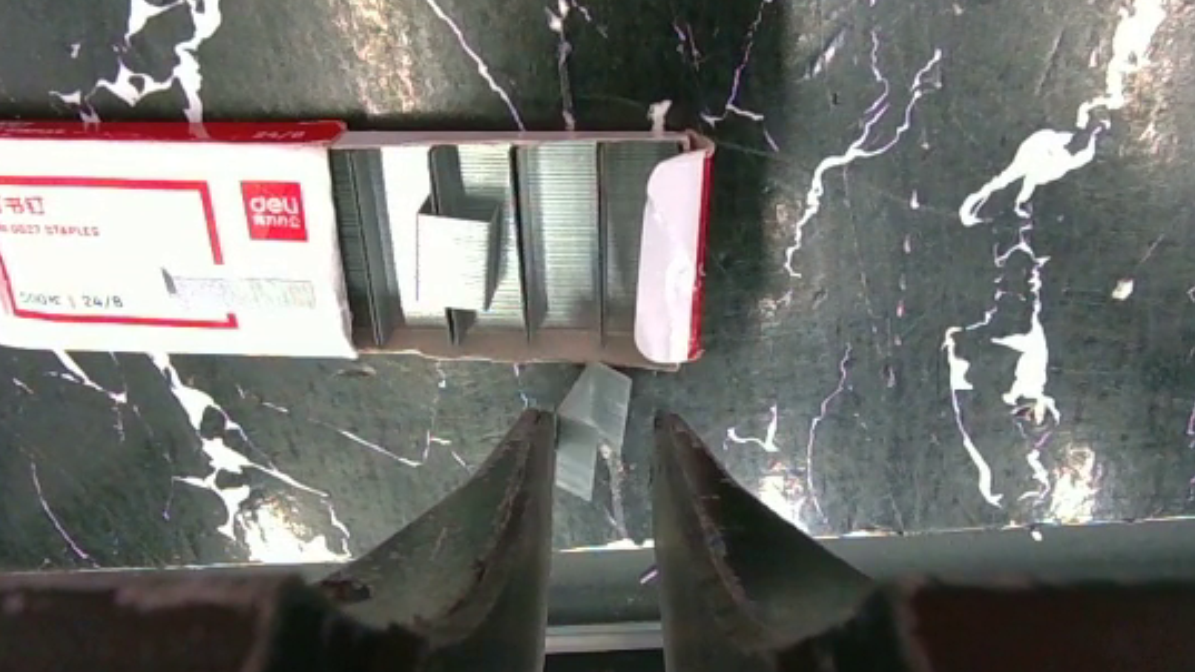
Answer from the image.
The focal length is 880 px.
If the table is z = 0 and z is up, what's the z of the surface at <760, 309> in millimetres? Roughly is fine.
0
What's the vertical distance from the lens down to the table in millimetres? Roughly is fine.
140
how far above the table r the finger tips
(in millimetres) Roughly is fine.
19
